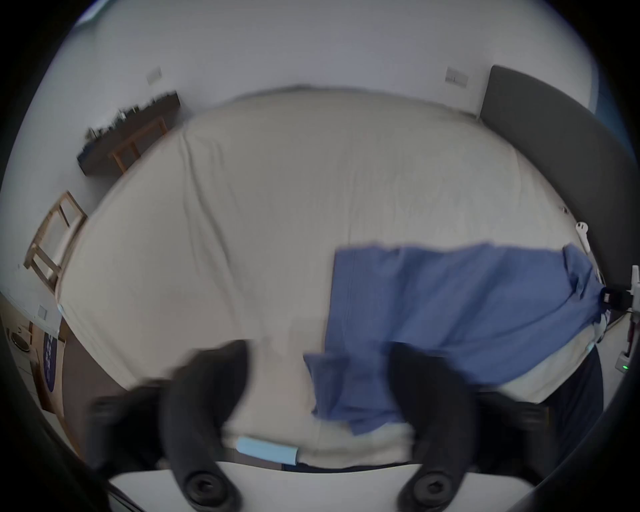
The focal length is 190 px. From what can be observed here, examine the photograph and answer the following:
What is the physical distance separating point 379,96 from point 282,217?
0.956m

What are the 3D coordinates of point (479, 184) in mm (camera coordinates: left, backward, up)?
(-336, -290, 154)

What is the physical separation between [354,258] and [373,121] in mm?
492

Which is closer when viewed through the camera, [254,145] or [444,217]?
[444,217]

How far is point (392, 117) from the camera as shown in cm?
48.7

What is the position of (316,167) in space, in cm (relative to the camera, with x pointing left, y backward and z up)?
(0.6, -30.5, 15.6)

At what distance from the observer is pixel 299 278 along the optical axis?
19.7 centimetres

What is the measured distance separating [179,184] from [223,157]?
118 mm

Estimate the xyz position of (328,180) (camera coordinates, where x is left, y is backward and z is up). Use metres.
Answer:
(-0.013, -0.282, 0.119)

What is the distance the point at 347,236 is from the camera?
223mm

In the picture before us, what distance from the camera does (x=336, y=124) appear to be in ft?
1.416

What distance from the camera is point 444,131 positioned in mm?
452

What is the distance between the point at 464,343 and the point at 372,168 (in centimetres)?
29.8

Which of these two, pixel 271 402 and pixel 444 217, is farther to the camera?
pixel 444 217

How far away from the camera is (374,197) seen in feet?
0.849

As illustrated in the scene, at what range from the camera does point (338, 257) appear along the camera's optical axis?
0.659 ft

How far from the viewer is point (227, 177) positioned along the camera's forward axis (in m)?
0.308

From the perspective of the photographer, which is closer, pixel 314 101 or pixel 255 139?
pixel 255 139

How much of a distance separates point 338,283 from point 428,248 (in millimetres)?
123

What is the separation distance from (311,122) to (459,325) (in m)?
0.565

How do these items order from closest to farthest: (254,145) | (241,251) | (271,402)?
1. (271,402)
2. (241,251)
3. (254,145)

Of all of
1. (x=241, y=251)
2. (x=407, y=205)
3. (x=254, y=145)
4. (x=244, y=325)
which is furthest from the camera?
(x=254, y=145)

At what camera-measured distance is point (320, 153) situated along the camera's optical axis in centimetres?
33.6
